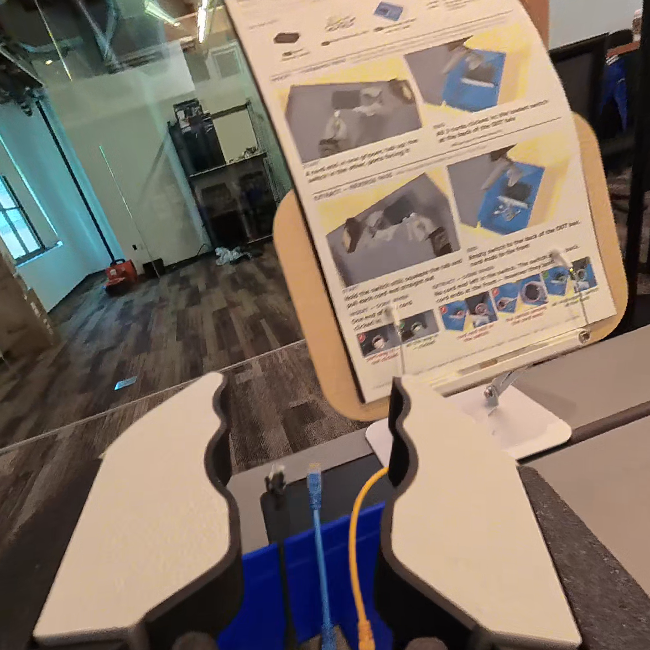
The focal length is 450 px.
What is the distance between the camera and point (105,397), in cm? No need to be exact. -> 305 cm
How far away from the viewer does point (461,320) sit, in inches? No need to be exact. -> 18 in
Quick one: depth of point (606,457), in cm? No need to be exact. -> 48 cm
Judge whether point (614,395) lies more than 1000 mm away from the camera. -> No
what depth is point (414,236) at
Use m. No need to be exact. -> 0.46 m
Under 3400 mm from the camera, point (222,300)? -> No
